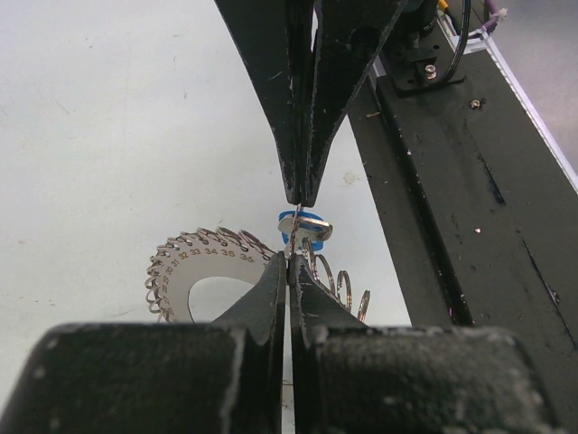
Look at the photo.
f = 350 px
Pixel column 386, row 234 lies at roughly 0.30 m from the camera.
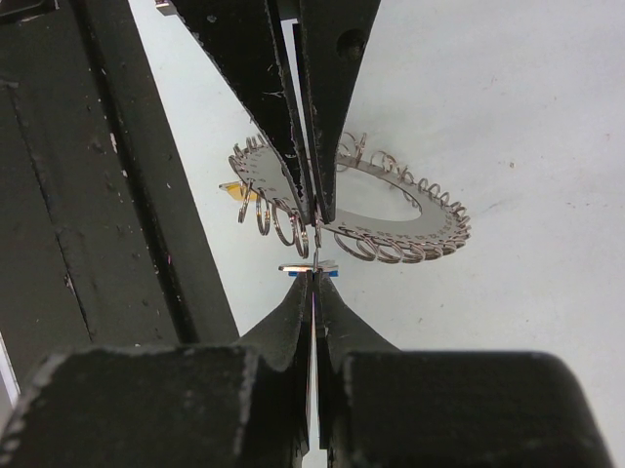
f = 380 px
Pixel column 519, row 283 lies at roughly 0.30 m from the camera.
